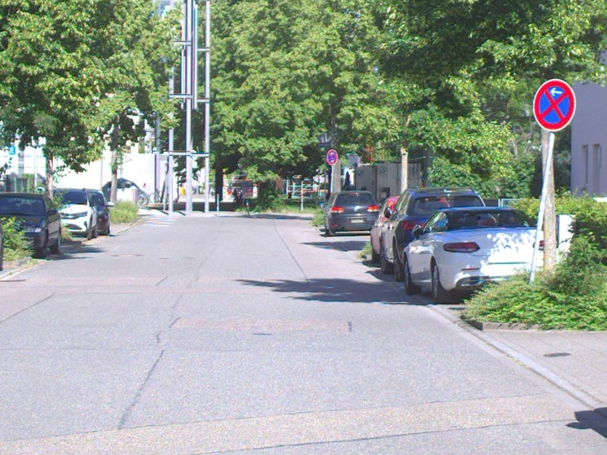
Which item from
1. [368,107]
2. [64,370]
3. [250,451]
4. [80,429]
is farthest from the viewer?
[368,107]

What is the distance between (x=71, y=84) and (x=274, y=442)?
88.1 ft

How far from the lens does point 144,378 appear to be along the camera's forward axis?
16.7 m

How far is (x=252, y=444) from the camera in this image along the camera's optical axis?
12185mm

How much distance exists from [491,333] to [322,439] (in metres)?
10.5

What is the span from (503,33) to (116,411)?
11016 mm

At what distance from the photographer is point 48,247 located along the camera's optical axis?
4212 centimetres

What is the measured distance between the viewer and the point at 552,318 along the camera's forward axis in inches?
887

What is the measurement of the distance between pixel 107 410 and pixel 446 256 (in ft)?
49.6

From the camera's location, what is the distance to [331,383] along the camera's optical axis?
1653 centimetres

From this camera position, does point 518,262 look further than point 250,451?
Yes

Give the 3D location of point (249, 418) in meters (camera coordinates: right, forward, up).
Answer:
(-0.38, 13.86, -1.33)

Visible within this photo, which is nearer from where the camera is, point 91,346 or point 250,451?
point 250,451

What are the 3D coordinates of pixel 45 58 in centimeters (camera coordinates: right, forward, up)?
(-495, 3798, 323)

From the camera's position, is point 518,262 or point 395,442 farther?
point 518,262

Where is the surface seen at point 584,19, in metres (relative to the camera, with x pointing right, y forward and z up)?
(3.33, 23.48, 2.45)

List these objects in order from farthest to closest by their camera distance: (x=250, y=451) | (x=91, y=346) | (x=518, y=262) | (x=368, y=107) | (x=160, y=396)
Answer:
(x=368, y=107)
(x=518, y=262)
(x=91, y=346)
(x=160, y=396)
(x=250, y=451)

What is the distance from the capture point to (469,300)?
29.0 metres

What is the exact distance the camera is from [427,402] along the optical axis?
1511 centimetres

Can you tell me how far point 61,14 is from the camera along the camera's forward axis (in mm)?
39627

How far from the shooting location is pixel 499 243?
27.7 metres

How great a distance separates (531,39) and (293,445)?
1242 cm

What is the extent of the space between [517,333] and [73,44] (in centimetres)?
1805
